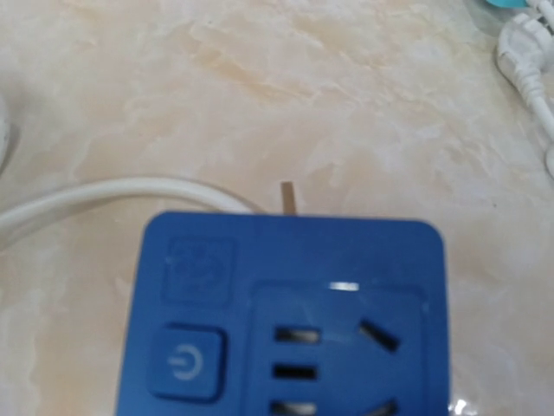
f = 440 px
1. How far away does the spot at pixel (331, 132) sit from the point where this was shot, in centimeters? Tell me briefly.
Seen from the camera, the spot at pixel (331, 132) lies at a depth of 20 centimeters.
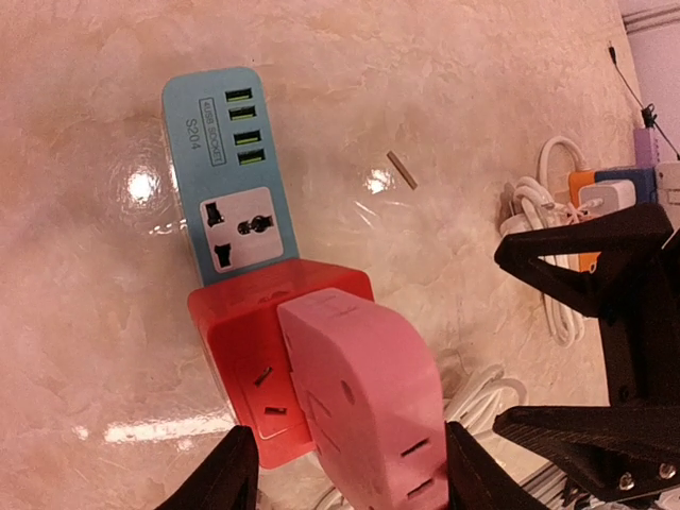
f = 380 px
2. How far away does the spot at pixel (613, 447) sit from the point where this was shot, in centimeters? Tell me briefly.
Seen from the camera, the spot at pixel (613, 447) lies at a depth of 8 centimeters.
